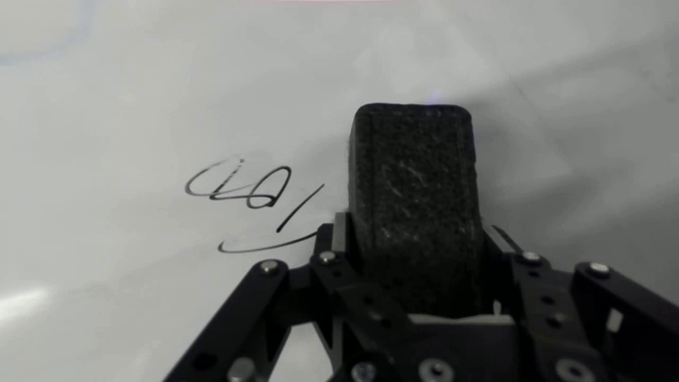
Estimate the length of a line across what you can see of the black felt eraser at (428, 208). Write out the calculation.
True size ~ 4.8 cm
Opposite edges: (350, 213), (478, 206)
Size in pixels = sqrt((478 - 350)**2 + (213 - 206)**2) = 128 px
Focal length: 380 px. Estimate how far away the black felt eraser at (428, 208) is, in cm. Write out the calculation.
Distance from the camera = focal length * true size / size in pixels = 380 * 4.8 / 128 = 14.2 cm
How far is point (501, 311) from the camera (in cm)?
13.6
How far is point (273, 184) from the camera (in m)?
0.171
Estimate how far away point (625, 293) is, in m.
0.110
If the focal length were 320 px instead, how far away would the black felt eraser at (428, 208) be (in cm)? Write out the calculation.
Distance from the camera = focal length * true size / size in pixels = 320 * 4.8 / 128 = 12.0 cm
